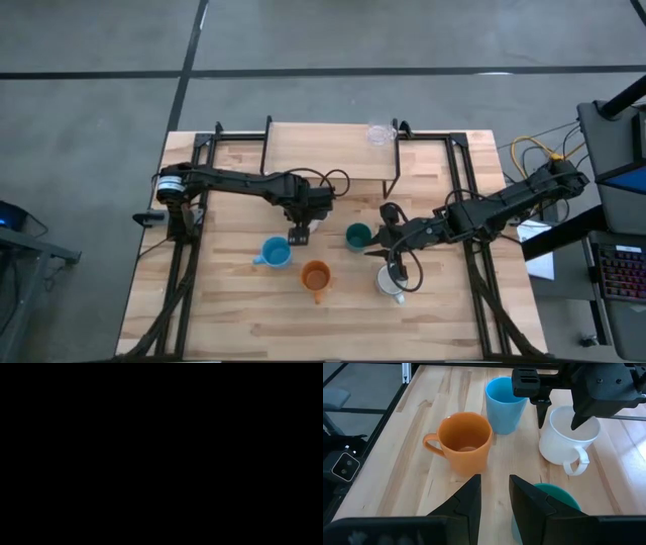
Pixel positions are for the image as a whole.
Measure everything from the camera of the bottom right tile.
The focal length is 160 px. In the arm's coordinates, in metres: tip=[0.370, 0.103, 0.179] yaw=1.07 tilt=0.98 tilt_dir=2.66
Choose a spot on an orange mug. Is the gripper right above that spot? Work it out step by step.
Orange mug: pixel (464, 441)
Where the gripper would land: (493, 534)
Error right in the picture ≈ -0.051 m
Error up in the picture ≈ 0.158 m
Picture right, in the arm's axes = (cos(yaw), sin(yaw)) = (cos(1.07), sin(1.07)) = (0.480, 0.877)
Picture up, in the arm's axes = (-sin(yaw), cos(yaw)) = (-0.877, 0.480)
Move = error right × picture right + error up × picture up = -0.051 × (0.480, 0.877) + 0.158 × (-0.877, 0.480) = (-0.163, 0.031) m
Target = tip + move = (0.370, 0.103) + (-0.163, 0.031) = (0.207, 0.134) m
Distance to move = √((-0.163)² + 0.031²) = 0.166 m
Lined up (within 0.02 m)? 0.166 ≥ 0.02, so no
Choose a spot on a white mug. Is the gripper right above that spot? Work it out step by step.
White mug: pixel (569, 439)
Where the gripper would land: (493, 534)
Error right in the picture ≈ 0.117 m
Error up in the picture ≈ 0.115 m
Picture right, in the arm's axes = (cos(yaw), sin(yaw)) = (cos(1.07), sin(1.07)) = (0.480, 0.877)
Picture up, in the arm's axes = (-sin(yaw), cos(yaw)) = (-0.877, 0.480)
Move = error right × picture right + error up × picture up = 0.117 × (0.480, 0.877) + 0.115 × (-0.877, 0.480) = (-0.045, 0.158) m
Target = tip + move = (0.370, 0.103) + (-0.045, 0.158) = (0.325, 0.261) m
Distance to move = √((-0.045)² + 0.158²) = 0.164 m
Lined up (within 0.02 m)? 0.164 ≥ 0.02, so no
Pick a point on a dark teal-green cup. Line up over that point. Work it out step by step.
Dark teal-green cup: pixel (559, 494)
Where the gripper would land: (493, 534)
Error right in the picture ≈ 0.081 m
Error up in the picture ≈ 0.029 m
Picture right, in the arm's axes = (cos(yaw), sin(yaw)) = (cos(1.07), sin(1.07)) = (0.480, 0.877)
Picture up, in the arm's axes = (-sin(yaw), cos(yaw)) = (-0.877, 0.480)
Move = error right × picture right + error up × picture up = 0.081 × (0.480, 0.877) + 0.029 × (-0.877, 0.480) = (0.013, 0.085) m
Target = tip + move = (0.370, 0.103) + (0.013, 0.085) = (0.383, 0.188) m
Distance to move = √(0.013² + 0.085²) = 0.086 m
Lined up before moving (within 0.02 m)? 0.086 ≥ 0.02, so no
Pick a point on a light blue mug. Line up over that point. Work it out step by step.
Light blue mug: pixel (506, 403)
Where the gripper would land: (493, 534)
Error right in the picture ≈ 0.027 m
Error up in the picture ≈ 0.199 m
Picture right, in the arm's axes = (cos(yaw), sin(yaw)) = (cos(1.07), sin(1.07)) = (0.480, 0.877)
Picture up, in the arm's axes = (-sin(yaw), cos(yaw)) = (-0.877, 0.480)
Move = error right × picture right + error up × picture up = 0.027 × (0.480, 0.877) + 0.199 × (-0.877, 0.480) = (-0.162, 0.119) m
Target = tip + move = (0.370, 0.103) + (-0.162, 0.119) = (0.208, 0.222) m
Distance to move = √((-0.162)² + 0.119²) = 0.201 m
Lined up before moving (within 0.02 m)? 0.201 ≥ 0.02, so no
